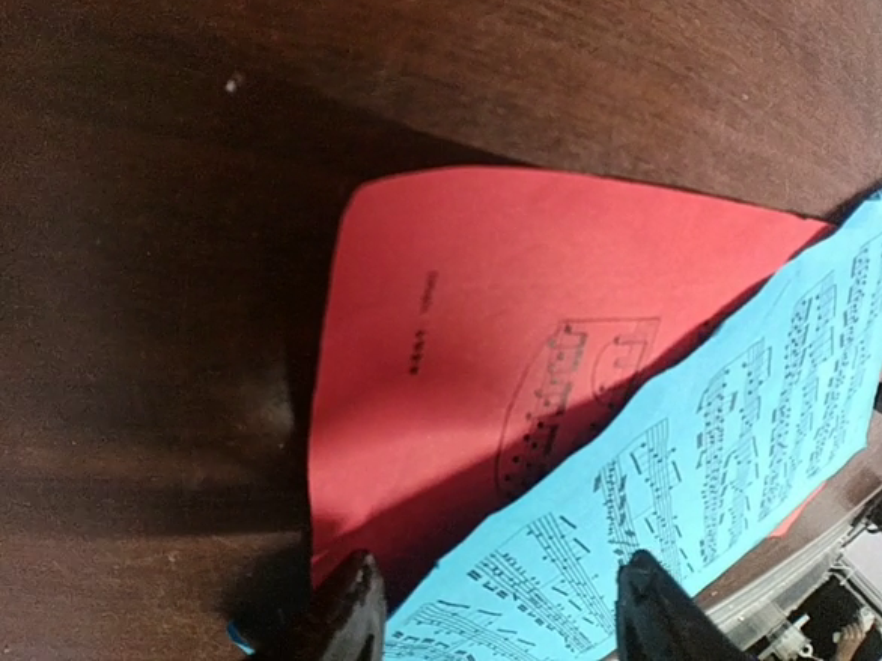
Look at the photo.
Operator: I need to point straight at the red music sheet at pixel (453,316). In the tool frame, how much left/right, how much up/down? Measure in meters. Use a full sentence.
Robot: The in-plane displacement from the gripper axis to the red music sheet at pixel (453,316) amounts to 0.008 meters left and 0.051 meters up.
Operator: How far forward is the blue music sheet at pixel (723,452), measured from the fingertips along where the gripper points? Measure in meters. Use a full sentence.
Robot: The blue music sheet at pixel (723,452) lies ahead of the gripper tips, along the gripper axis, by 0.067 meters.
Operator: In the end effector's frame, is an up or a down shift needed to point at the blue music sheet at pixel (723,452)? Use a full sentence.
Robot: In the gripper's own frame, the vertical direction toward the blue music sheet at pixel (723,452) is down.
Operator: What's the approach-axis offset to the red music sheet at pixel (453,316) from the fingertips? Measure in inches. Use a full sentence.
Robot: Depth-wise, along the approach, the red music sheet at pixel (453,316) lies in front of the fingers by 0.6 inches.
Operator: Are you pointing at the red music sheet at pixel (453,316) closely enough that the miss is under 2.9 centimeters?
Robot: No
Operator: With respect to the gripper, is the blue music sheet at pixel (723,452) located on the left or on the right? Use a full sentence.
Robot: To grasp the blue music sheet at pixel (723,452), the jaws have to slide right.
